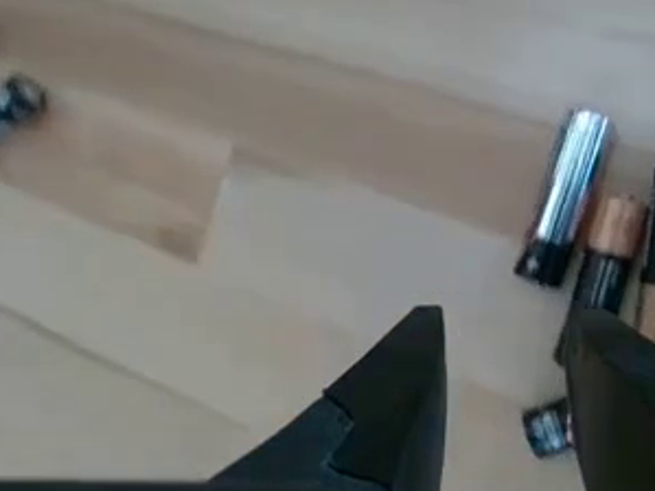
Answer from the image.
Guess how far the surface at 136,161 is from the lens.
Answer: 269mm.
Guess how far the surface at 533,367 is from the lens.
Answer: 201mm.
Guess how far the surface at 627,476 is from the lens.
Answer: 76mm.
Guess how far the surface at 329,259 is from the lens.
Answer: 232mm.
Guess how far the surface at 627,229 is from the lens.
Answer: 179mm.
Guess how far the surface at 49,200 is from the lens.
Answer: 287mm.
